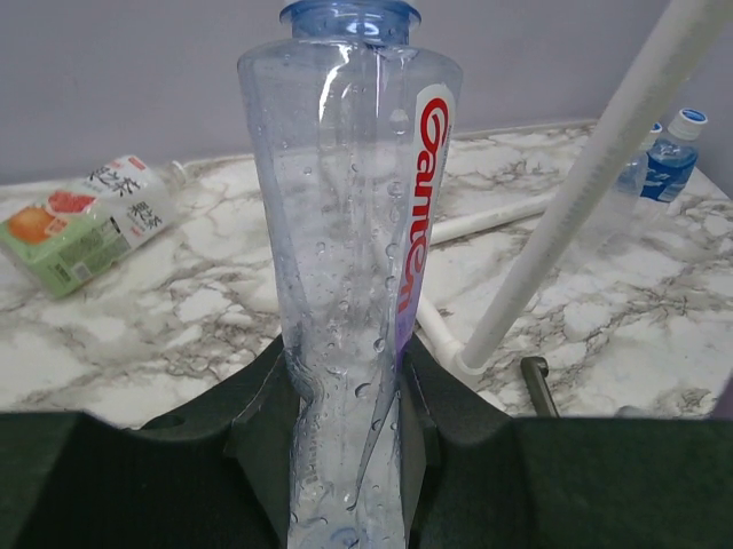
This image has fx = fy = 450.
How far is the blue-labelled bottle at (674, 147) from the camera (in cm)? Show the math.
True size ≈ 11.6 cm
Endpoints: (658, 201), (687, 108)
Size in the image = sqrt((687 - 658)^2 + (201 - 108)^2) = 97 px
Distance = focal length * true size / size in the image = 450 * 11.6 / 97 = 53.8 cm
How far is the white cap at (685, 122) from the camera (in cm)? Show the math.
True size ≈ 3.0 cm
Endpoints: (675, 116), (700, 131)
Size in the image = sqrt((700 - 675)^2 + (131 - 116)^2) = 29 px
Distance = focal length * true size / size in the image = 450 * 3.0 / 29 = 46.6 cm
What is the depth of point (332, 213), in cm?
9.5
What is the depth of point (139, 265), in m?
0.54
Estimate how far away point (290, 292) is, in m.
0.10
